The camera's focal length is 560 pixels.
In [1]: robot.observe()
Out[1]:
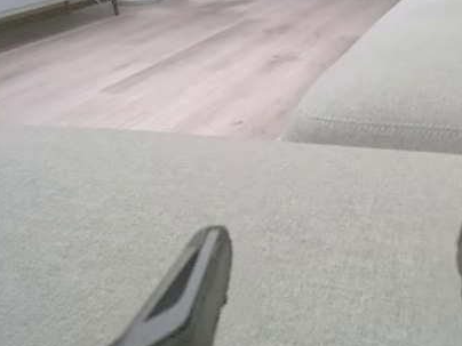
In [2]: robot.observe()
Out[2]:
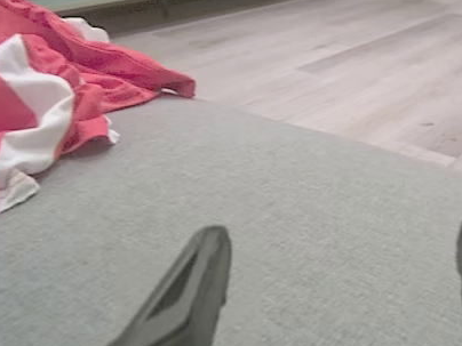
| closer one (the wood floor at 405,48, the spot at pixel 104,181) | the spot at pixel 104,181 |
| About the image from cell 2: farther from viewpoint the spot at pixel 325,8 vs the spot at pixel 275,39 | the spot at pixel 325,8 |
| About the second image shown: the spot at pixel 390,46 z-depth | 212.0 cm |
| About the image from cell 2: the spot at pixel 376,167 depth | 39.8 cm |
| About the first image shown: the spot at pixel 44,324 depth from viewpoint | 28.2 cm |
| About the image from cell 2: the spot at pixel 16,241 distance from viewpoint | 33.1 cm |
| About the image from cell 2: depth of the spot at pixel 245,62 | 198.3 cm |
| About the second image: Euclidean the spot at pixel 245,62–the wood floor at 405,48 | 62.0 cm |
